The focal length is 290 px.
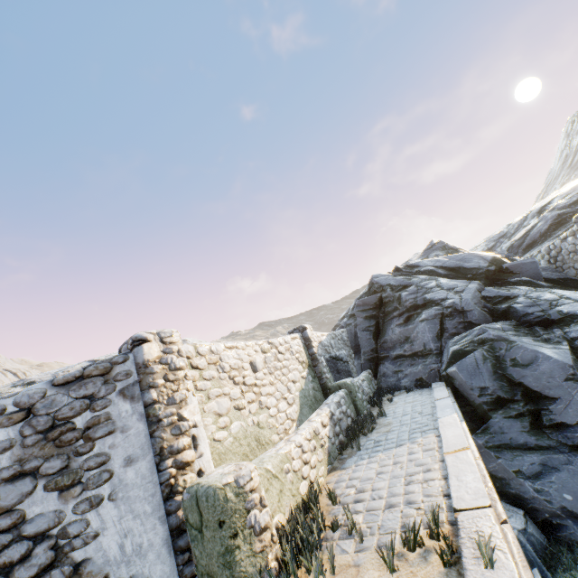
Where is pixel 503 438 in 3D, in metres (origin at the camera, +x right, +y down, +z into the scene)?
(5.09, 3.55, 6.86)

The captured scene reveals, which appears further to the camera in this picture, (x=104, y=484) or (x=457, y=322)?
(x=457, y=322)

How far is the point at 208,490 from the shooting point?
121 inches

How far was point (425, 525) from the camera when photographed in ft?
10.2

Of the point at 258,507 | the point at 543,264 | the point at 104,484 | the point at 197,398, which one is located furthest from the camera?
the point at 543,264

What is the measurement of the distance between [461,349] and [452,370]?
851 millimetres

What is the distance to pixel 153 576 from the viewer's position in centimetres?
330

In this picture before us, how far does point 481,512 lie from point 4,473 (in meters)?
5.26

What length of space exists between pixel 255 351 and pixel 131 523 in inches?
143

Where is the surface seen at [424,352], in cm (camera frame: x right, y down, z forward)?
(459, 216, 982)

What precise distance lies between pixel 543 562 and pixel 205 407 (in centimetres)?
745

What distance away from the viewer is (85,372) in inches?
151

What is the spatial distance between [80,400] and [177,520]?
1.92 metres

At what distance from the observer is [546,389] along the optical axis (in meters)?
6.81

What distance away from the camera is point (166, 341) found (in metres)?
4.27

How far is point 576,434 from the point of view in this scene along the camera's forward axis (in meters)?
6.31

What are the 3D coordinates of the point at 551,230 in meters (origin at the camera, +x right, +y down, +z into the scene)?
(13.86, -3.08, 15.27)

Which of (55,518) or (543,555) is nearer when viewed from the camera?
(55,518)

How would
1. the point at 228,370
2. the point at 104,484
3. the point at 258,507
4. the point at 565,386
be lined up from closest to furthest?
the point at 258,507, the point at 104,484, the point at 228,370, the point at 565,386

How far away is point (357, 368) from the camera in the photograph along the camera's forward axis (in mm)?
13562

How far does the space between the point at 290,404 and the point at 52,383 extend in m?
4.74

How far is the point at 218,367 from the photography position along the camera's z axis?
530cm

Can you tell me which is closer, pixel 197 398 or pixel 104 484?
pixel 104 484
